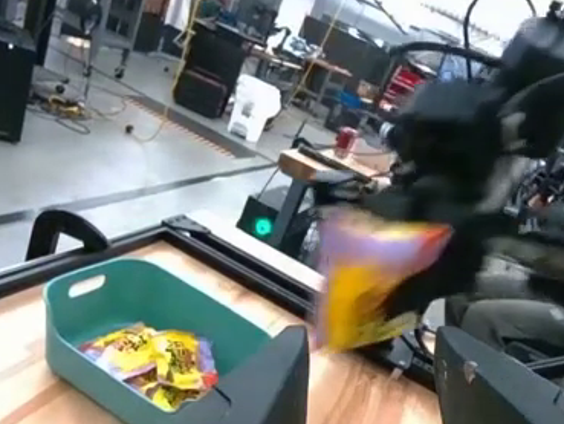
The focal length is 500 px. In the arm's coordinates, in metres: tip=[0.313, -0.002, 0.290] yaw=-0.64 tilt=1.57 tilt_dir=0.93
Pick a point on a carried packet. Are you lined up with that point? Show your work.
Carried packet: pixel (378, 251)
Where the gripper would land if lowered straight down: below the image
Offset right in the image ~ 0.023 m
Offset up in the image ~ 0.148 m
Image right, in the arm's axes = (cos(yaw), sin(yaw)) = (cos(-0.64), sin(-0.64)) = (0.802, -0.597)
Image up, in the arm's axes = (-sin(yaw), cos(yaw)) = (0.597, 0.802)
Move = offset right * image right + offset up * image up = 0.023 * (0.802, -0.597) + 0.148 * (0.597, 0.802) = (0.107, 0.105) m
Target = tip + move = (0.313, -0.002) + (0.107, 0.105) = (0.420, 0.103) m
Distance to move = sqrt(0.107**2 + 0.105**2) = 0.150 m
Lined up (within 0.02 m)? 0.150 >= 0.02, so no
